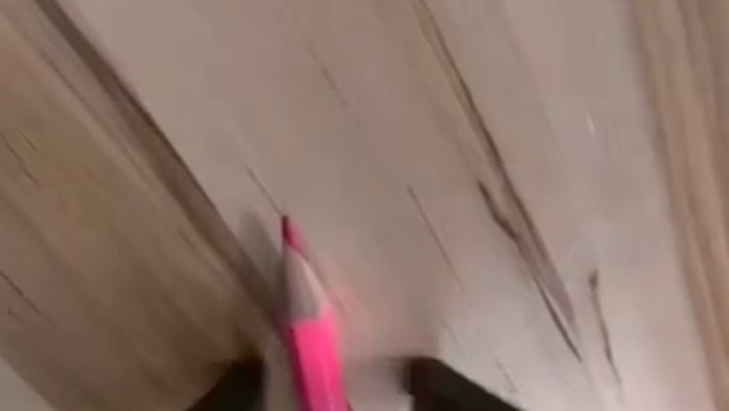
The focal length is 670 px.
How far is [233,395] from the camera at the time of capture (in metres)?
0.085

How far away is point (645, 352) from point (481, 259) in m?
0.033

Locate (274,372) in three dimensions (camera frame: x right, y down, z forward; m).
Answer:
(-0.014, 0.025, 0.097)

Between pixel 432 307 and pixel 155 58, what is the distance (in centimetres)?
5.1

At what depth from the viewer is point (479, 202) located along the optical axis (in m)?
0.090

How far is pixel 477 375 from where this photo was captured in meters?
0.104

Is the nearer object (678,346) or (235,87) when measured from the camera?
(235,87)

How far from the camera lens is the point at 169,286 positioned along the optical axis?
0.090 m

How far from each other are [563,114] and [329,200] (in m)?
0.030

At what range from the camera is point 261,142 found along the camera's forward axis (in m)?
0.082

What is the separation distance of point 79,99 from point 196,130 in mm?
14

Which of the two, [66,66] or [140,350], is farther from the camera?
[140,350]

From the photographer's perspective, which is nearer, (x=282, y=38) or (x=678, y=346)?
(x=282, y=38)

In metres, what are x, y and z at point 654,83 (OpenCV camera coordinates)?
(0.034, -0.014, 0.085)

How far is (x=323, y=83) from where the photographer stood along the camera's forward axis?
7.9 cm

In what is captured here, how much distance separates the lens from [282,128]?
81 mm

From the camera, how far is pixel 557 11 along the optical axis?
0.079m

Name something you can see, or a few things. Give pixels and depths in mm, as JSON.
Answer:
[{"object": "red pencil", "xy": [323, 395], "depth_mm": 94}]
